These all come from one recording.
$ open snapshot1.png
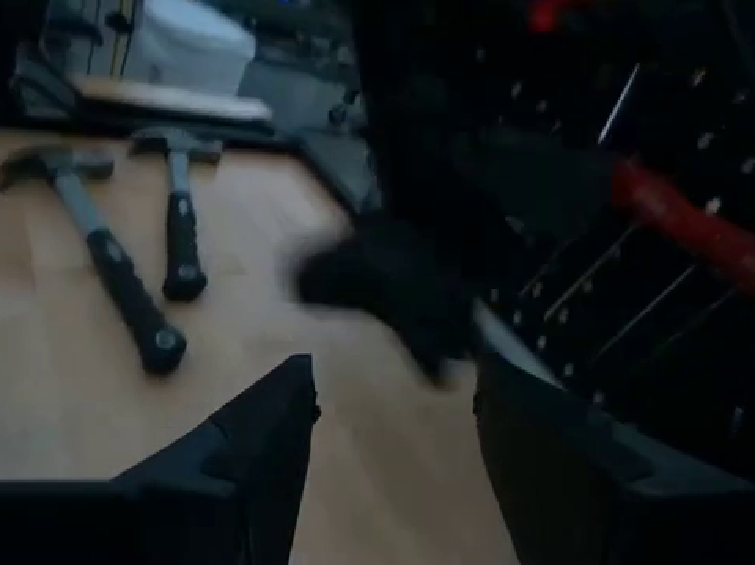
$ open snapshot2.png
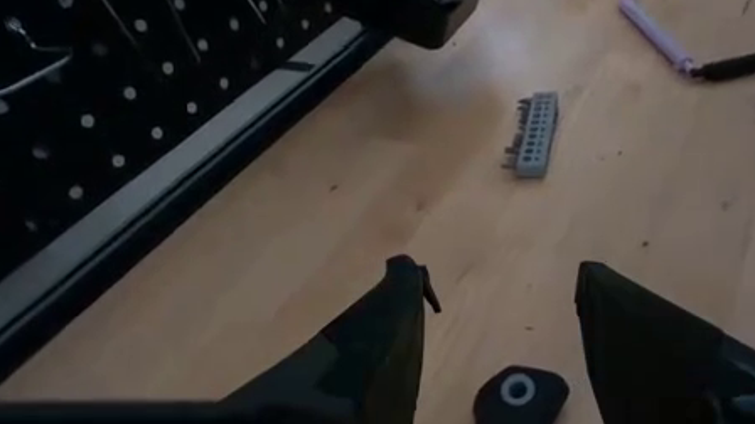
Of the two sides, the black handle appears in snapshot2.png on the right.
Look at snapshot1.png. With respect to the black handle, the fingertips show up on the right side of the frame.
